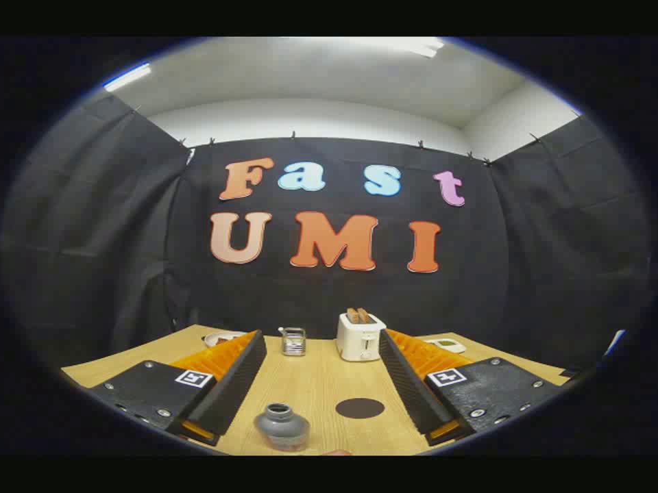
**how far apart point <284, 381> and the wooden table seen at <318, 383>
(in millimeters) Reply in plain English.**
~88 mm

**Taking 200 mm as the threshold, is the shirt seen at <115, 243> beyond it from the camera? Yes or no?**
I can't see the shirt here.

**I'd like the distance from the camera to the dark round coaster. (in millimeters) Reply in plain English.**
Looks like 341 mm.

**Locate the white toaster and estimate the distance from the camera (millimeters).**
<360, 335>, 604 mm

